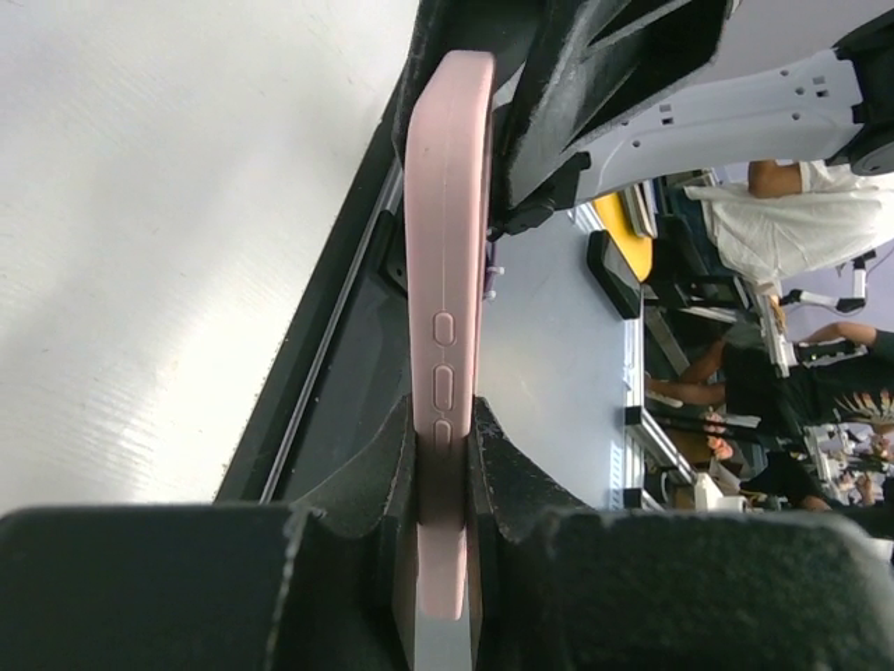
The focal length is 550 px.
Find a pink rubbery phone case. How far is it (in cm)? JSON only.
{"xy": [449, 143], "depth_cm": 8.7}
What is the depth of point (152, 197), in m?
0.29
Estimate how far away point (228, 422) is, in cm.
30.2
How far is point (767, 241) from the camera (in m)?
1.77
